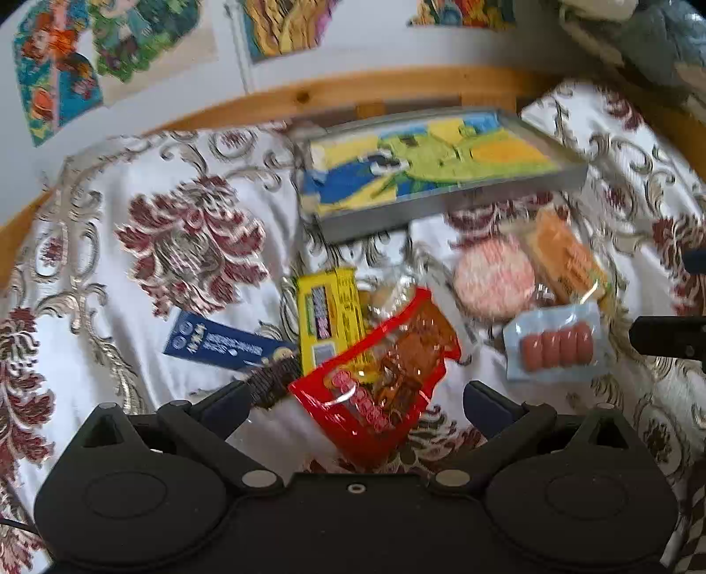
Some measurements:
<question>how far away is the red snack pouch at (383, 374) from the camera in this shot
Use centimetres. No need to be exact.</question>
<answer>23cm</answer>
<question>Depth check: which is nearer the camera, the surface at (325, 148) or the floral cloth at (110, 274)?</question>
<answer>the floral cloth at (110, 274)</answer>
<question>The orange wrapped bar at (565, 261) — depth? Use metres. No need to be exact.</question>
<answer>0.25m</answer>
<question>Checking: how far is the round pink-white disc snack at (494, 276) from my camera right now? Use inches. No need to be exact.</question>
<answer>10in</answer>
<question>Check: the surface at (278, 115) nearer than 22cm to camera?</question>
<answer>no</answer>
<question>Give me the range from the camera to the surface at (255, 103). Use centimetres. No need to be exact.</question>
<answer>45cm</answer>
